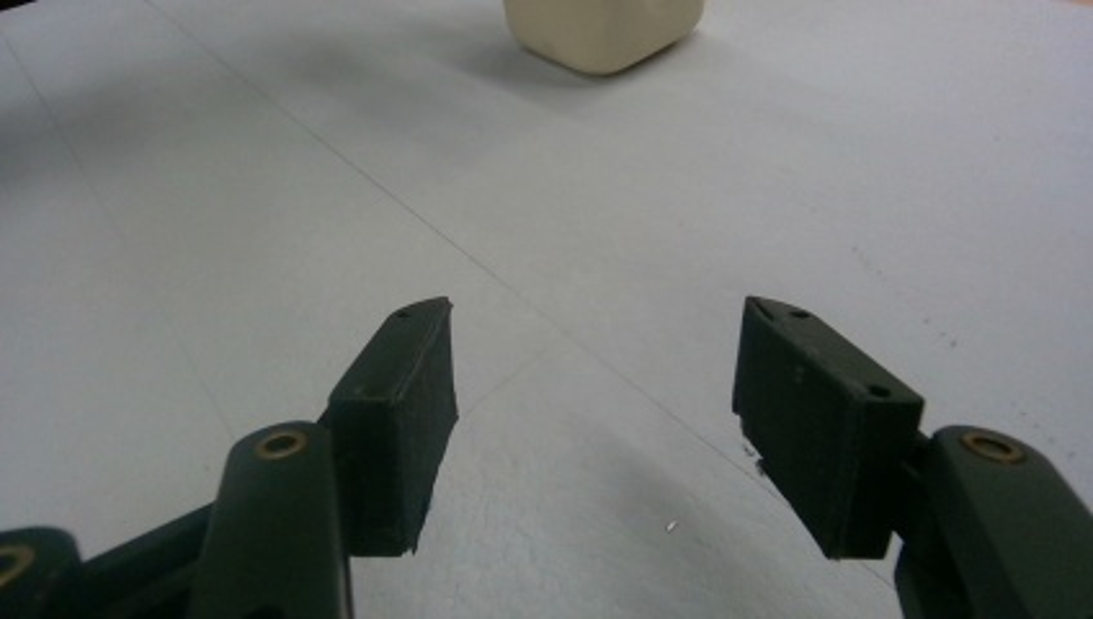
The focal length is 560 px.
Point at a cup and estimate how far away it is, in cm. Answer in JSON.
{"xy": [601, 29], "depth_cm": 24.2}
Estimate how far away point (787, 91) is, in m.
0.243
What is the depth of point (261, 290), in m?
0.199
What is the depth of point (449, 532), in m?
0.136
